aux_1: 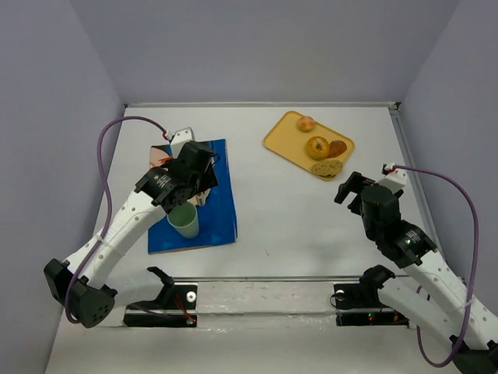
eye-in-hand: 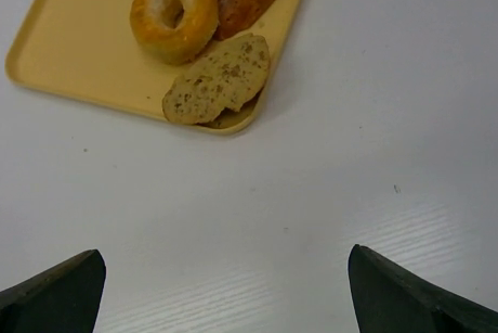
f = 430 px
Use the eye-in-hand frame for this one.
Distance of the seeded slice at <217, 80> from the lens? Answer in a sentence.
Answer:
The camera's distance to the seeded slice at <217, 80> comes out to 35.7 cm.
